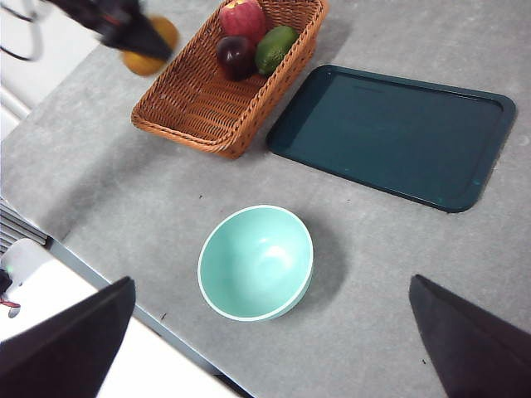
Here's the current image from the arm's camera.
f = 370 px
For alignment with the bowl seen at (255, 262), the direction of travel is left.
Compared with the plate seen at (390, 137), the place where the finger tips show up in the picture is lower.
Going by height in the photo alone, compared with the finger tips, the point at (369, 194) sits higher.
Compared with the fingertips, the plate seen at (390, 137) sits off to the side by 142 mm right.
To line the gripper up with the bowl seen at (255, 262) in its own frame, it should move 19 mm left and 148 mm down.
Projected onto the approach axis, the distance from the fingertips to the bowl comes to 261 mm.
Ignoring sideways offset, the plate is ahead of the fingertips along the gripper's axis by 343 mm.
